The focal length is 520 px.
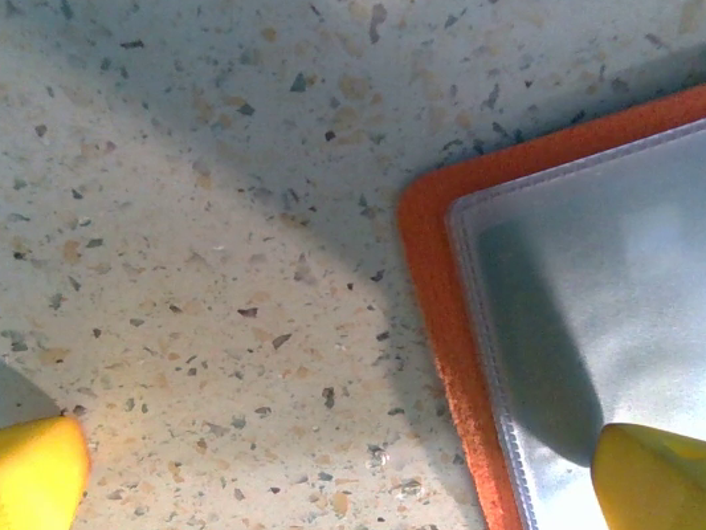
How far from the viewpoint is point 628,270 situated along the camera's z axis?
0.087 metres

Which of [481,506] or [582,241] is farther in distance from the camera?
[481,506]

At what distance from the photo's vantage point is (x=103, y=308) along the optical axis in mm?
83

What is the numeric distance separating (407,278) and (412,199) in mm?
14

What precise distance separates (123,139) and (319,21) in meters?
0.033

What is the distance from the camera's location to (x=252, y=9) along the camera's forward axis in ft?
0.232

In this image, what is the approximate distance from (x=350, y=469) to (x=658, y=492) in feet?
0.167

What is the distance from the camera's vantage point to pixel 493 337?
9.0cm

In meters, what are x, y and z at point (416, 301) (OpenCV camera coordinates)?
(0.011, 0.006, 0.088)

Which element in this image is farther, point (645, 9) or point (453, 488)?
point (453, 488)

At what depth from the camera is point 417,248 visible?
0.083 m

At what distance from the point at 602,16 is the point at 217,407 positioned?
0.088m

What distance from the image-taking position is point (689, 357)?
95 millimetres

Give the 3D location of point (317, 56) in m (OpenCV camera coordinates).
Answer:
(-0.005, -0.030, 0.074)

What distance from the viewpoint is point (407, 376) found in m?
0.093

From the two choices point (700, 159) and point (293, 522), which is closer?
point (700, 159)

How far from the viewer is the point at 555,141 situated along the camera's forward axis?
79 mm

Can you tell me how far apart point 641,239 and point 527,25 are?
39mm

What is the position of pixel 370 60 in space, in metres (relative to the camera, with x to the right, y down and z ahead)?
(0.002, -0.030, 0.075)

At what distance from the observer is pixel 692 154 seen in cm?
8.1

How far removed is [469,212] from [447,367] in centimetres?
2.8
